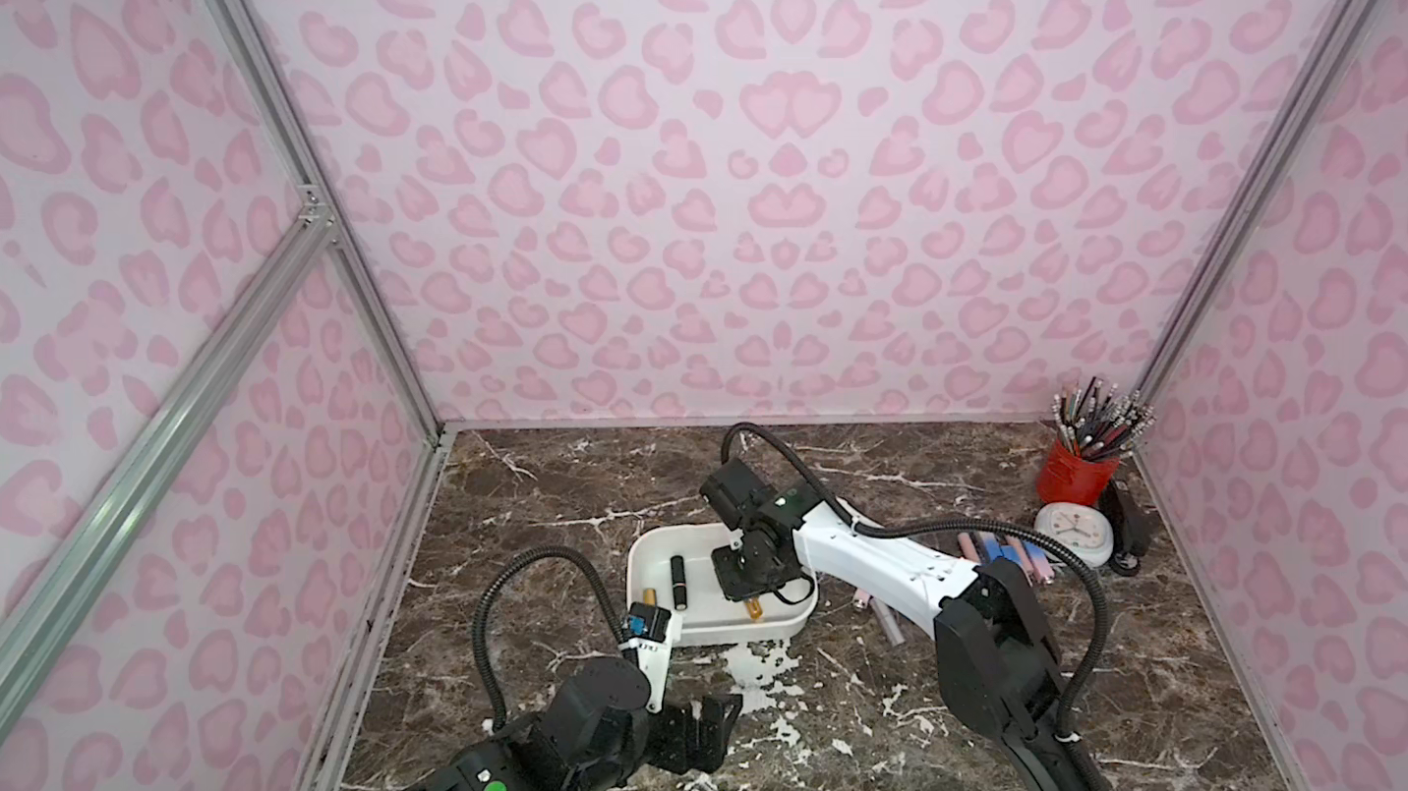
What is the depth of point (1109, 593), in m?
1.03
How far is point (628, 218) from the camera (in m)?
1.00
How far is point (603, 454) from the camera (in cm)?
120.7
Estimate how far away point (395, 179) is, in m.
0.95
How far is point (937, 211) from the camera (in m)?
0.99
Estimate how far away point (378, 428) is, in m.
1.14
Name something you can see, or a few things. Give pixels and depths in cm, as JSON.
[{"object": "black object behind clock", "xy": [1132, 525], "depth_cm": 104.2}, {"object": "red pen holder cup", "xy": [1063, 477], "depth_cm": 106.1}, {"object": "bundle of pens", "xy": [1094, 422], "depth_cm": 104.9}]
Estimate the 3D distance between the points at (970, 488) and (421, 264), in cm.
88.0
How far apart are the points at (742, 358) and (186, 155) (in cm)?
72.9
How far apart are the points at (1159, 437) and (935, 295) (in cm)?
46.9
